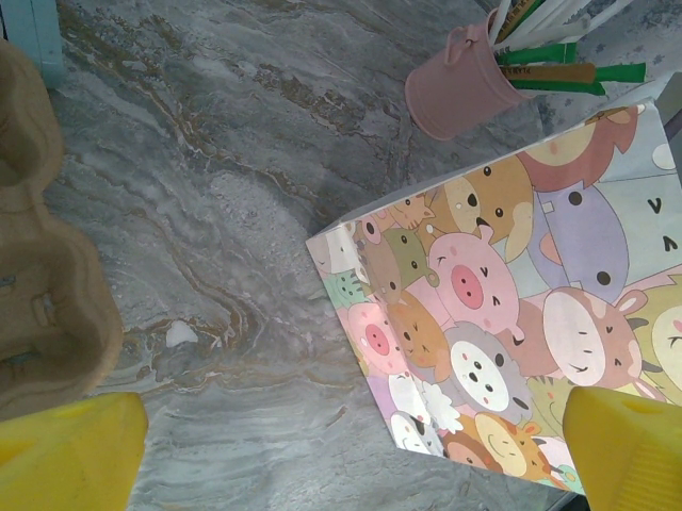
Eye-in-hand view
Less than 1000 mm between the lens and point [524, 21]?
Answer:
yes
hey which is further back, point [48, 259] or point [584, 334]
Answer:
point [48, 259]
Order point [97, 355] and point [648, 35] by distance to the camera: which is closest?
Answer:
point [97, 355]
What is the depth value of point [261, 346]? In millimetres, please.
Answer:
329 mm
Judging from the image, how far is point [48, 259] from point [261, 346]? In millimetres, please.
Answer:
155 mm
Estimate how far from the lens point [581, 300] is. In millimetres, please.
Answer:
193 mm
